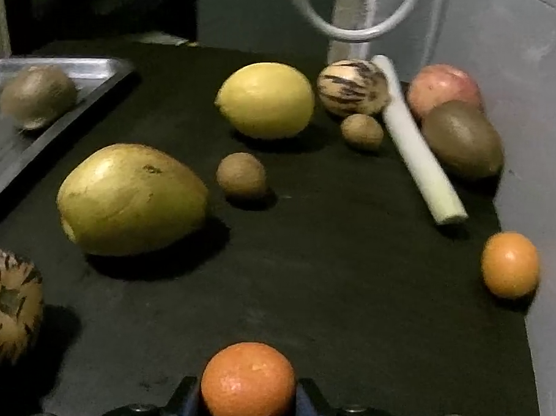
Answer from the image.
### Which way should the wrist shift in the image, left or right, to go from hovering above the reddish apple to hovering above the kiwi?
left

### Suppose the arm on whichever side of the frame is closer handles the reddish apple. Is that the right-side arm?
yes

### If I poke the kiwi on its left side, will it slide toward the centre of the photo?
yes

